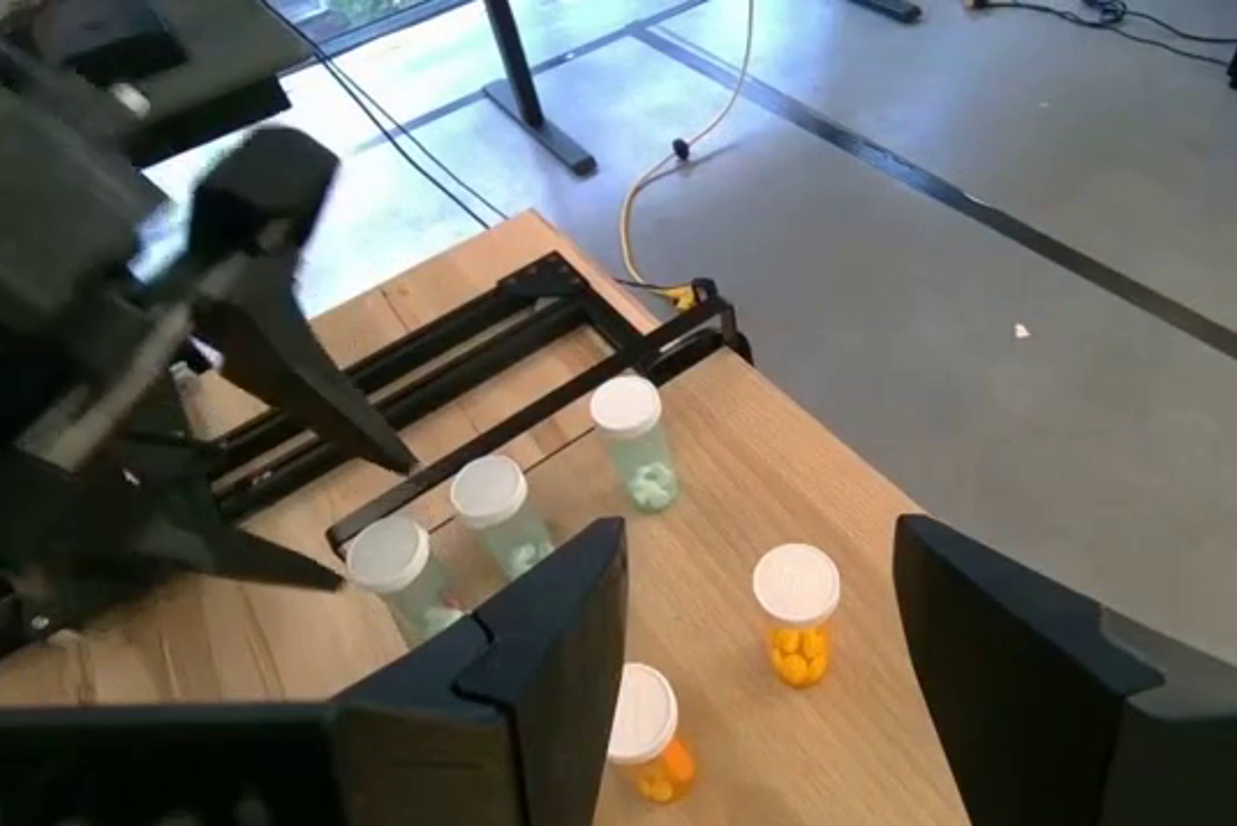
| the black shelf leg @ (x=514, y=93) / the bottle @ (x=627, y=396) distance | 260 cm |
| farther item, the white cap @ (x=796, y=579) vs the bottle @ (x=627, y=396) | the bottle |
